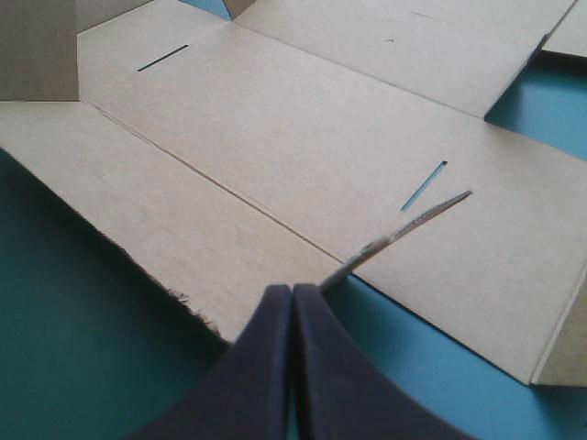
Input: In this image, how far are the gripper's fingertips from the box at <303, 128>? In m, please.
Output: roughly 0.268m
